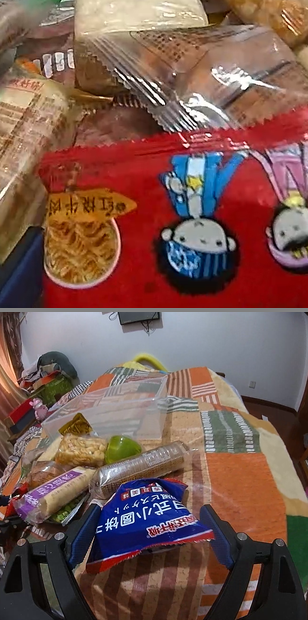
Prompt: How much larger is the depth of the spot at pixel <209, 62> than that of the red noodle pack at <196, 279>? Give it in inches.
Response: 1.5 inches

Prompt: Find the distance between the spot at pixel <136, 85> and the camera. Give it in inches.
Response: 4.5 inches

Prompt: Let me know whether the spot at pixel <124, 290> is farther from the camera than 2 inches.
Response: Yes

Prompt: Which of these two is further from the camera: the spot at pixel <145, 101>, the spot at pixel <216, 175>?
Response: The spot at pixel <145, 101>

Prompt: Checking: how far is the spot at pixel <248, 302> from my camera right now? Give it in inches.
Response: 2.7 inches

Prompt: What distance is there between the spot at pixel <124, 290> and the red noodle pack at <196, 279>? Give it in inches.
Response: 0.7 inches

Prompt: What's the camera's distance to the spot at pixel <172, 223>? Give it in inches.
Response: 3.1 inches

